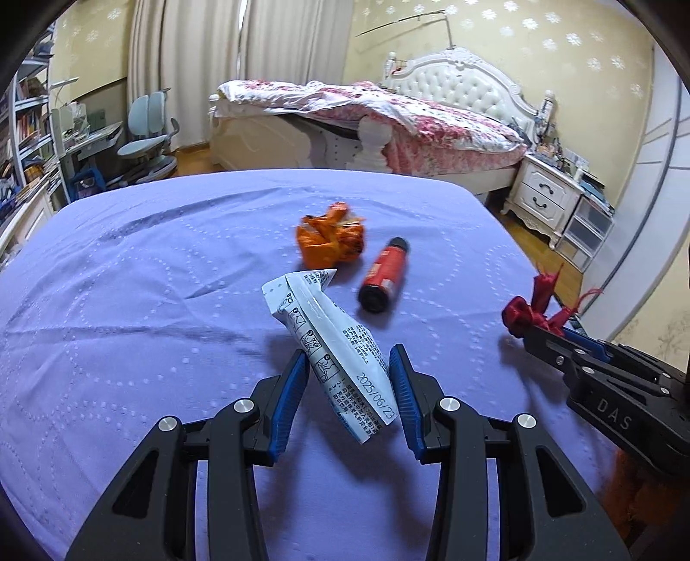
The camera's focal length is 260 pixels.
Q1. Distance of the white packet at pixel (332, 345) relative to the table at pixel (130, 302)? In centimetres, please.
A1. 16.7 cm

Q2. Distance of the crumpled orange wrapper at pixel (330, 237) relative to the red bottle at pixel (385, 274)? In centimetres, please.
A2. 4.8 cm

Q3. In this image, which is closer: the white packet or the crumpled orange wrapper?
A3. The white packet

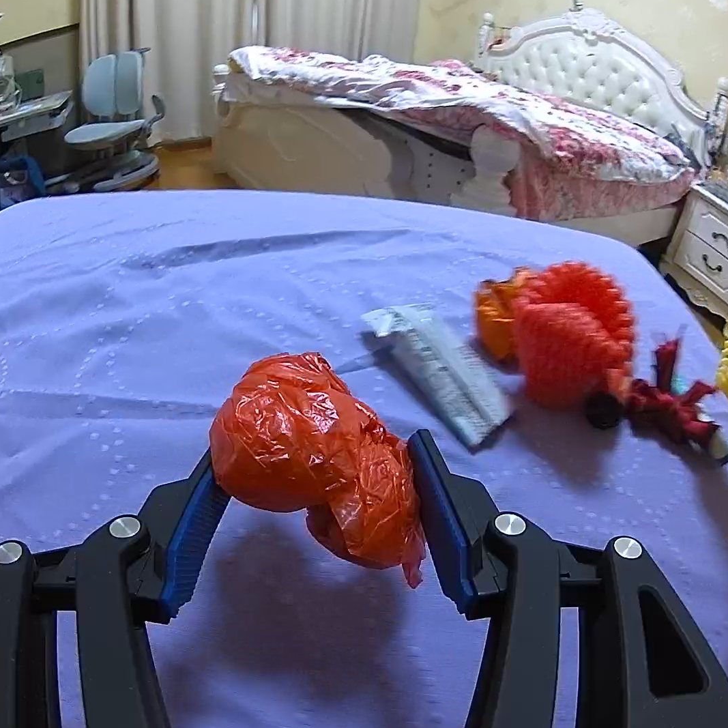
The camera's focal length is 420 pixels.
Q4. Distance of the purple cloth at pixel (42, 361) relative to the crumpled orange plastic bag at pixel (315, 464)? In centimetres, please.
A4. 19.0 cm

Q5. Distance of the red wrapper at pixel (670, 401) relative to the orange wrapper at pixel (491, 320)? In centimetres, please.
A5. 12.2 cm

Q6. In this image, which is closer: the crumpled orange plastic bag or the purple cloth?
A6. The crumpled orange plastic bag

